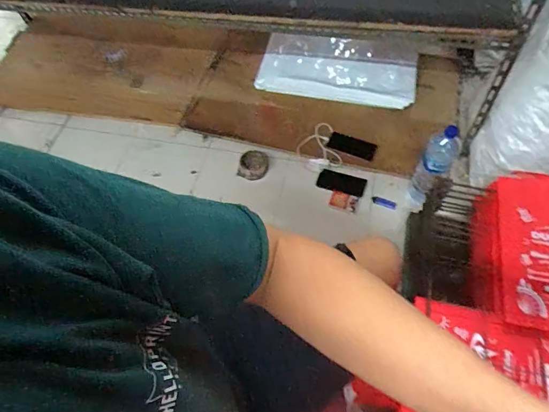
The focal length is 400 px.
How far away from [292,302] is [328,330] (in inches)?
1.61

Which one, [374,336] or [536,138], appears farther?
[536,138]

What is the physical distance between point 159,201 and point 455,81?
1524mm

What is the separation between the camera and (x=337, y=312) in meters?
0.329

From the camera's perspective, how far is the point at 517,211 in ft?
3.133

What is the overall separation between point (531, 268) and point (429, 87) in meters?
0.849

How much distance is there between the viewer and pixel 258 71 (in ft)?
5.431

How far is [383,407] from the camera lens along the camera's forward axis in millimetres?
929

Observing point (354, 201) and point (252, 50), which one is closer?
point (354, 201)

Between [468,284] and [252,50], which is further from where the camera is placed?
[252,50]

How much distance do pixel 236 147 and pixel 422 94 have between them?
28.87 inches

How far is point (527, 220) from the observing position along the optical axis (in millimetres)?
938

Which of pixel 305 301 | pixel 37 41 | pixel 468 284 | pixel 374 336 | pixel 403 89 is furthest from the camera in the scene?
pixel 37 41

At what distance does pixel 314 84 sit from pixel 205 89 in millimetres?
483

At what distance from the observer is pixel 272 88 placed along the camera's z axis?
5.464ft

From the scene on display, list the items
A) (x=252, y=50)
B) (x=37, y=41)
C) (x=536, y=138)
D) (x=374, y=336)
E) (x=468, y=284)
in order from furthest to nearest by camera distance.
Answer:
1. (x=37, y=41)
2. (x=252, y=50)
3. (x=536, y=138)
4. (x=468, y=284)
5. (x=374, y=336)

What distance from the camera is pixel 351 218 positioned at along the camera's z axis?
1.305 m

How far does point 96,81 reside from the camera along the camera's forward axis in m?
1.900

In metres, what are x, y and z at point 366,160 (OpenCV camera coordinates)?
(0.329, -0.163, 1.408)

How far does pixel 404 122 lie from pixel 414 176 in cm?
23.6

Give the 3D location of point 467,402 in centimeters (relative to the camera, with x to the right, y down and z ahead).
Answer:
(12.8, 13.1, 26.3)

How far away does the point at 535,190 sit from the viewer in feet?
3.254

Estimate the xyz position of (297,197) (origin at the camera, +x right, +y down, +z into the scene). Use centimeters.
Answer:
(8.0, -2.9, 139.8)
